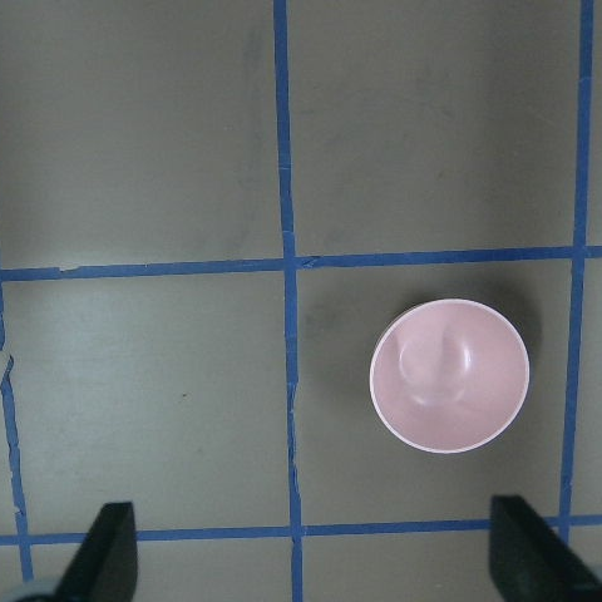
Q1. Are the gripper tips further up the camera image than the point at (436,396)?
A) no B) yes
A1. A) no

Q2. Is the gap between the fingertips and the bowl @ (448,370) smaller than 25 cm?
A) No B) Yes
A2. A) No

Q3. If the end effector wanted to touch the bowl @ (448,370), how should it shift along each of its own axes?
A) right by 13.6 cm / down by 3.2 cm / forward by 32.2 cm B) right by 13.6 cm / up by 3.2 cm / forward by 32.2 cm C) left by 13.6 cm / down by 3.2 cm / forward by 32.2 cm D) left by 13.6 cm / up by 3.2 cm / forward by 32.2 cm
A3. A) right by 13.6 cm / down by 3.2 cm / forward by 32.2 cm

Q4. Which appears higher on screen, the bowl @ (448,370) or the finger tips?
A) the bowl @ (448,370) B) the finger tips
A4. A) the bowl @ (448,370)

